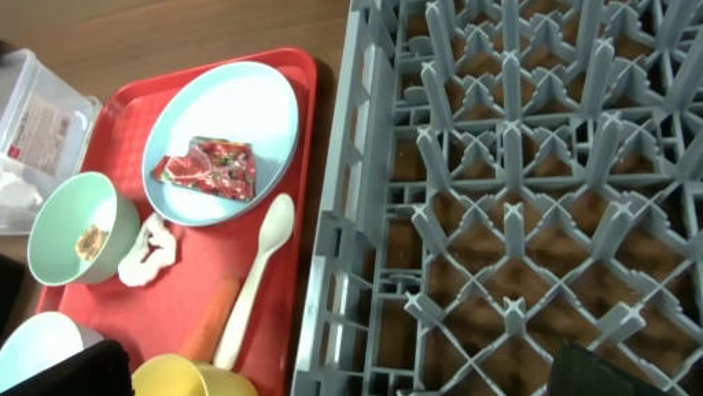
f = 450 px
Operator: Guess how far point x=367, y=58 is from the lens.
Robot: 34.2 cm.
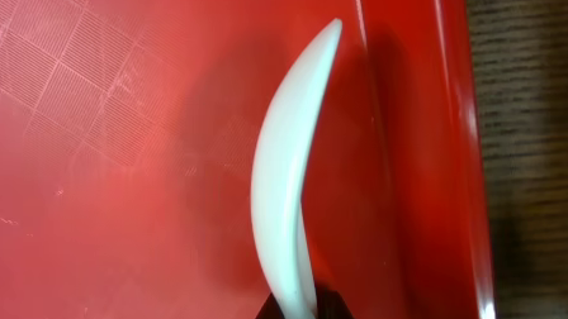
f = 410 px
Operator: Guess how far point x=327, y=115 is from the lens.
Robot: 8.8 cm.
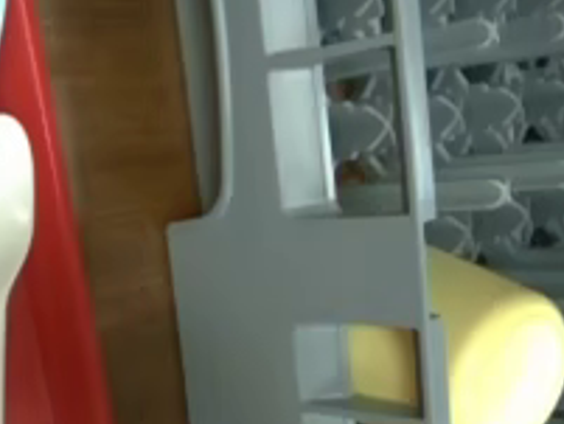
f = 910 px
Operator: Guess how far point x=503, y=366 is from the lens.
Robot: 30.4 cm.
